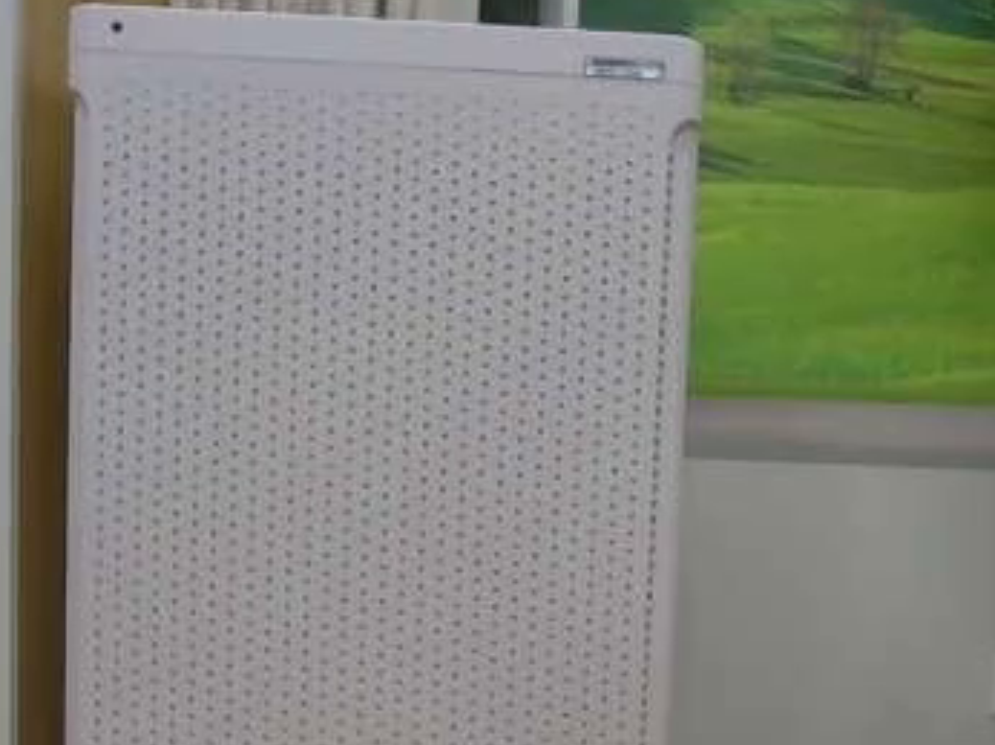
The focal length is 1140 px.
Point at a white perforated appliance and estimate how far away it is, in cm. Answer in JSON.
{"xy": [378, 530], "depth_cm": 102.1}
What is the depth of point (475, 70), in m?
0.99
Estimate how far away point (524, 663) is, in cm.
103.2
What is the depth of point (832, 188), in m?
1.52
